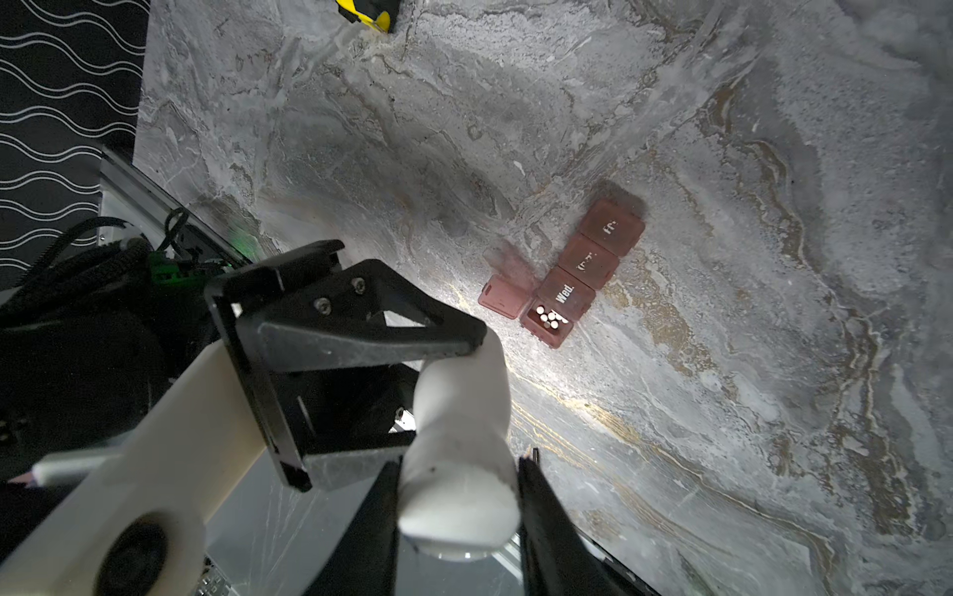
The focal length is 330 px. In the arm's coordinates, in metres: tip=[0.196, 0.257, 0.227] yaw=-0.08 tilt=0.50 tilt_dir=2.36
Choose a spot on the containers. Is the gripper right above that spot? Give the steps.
Containers: at (593, 259)
Spot straight below the gripper: (457, 479)
Error right in the image ~ 0.032 m
Error up in the image ~ 0.048 m
Image right, in the arm's axes = (cos(yaw), sin(yaw)) = (cos(-0.08), sin(-0.08)) = (0.997, -0.080)
Image up, in the arm's axes = (-sin(yaw), cos(yaw)) = (0.080, 0.997)
Move = error right * image right + error up * image up = 0.032 * (0.997, -0.080) + 0.048 * (0.080, 0.997) = (0.036, 0.045) m
Target = tip + move = (0.196, 0.257) + (0.036, 0.045) = (0.232, 0.302) m
Distance to move = sqrt(0.036**2 + 0.045**2) = 0.058 m
Lined up (within 0.02 m)? 0.058 >= 0.02, so no
